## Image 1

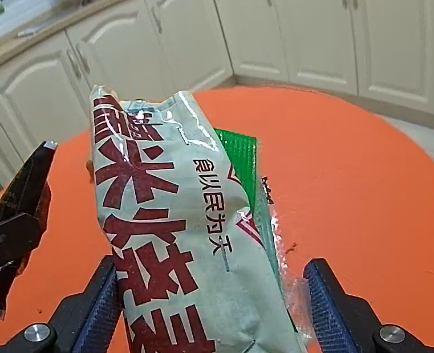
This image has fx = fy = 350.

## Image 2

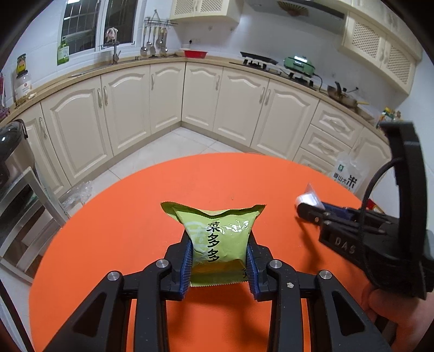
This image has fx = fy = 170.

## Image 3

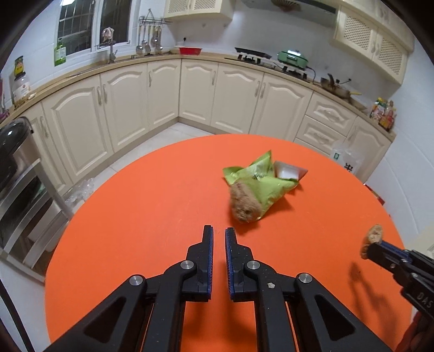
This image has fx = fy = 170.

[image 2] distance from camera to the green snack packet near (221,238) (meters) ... 0.096
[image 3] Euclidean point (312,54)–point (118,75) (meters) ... 1.524
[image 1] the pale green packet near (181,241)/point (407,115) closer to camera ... pale green packet near (181,241)
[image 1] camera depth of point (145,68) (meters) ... 1.604
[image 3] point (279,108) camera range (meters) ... 1.058
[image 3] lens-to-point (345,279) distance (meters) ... 0.130
